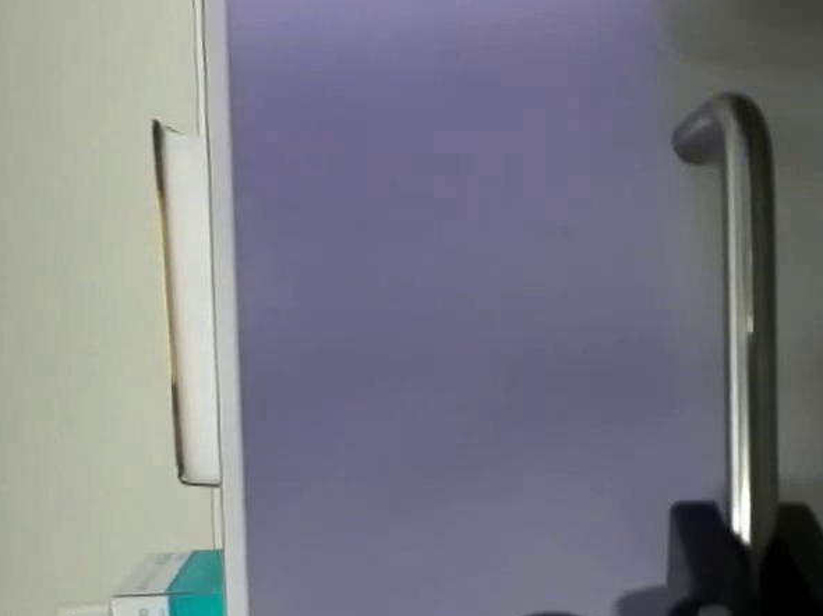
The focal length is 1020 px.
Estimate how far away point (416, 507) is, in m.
0.178
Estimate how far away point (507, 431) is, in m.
0.180
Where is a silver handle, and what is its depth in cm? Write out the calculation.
Pixel: (721, 135)
Endpoints: (714, 96), (777, 508)
Apparent size = √((777 − 714)² + (508 − 96)²) = 417 px
Actual size ≈ 6.7 cm
Depth = focal length × actual size ÷ apparent size = 1020 × 6.7 ÷ 417 = 16.4 cm
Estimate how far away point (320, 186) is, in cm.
16.9
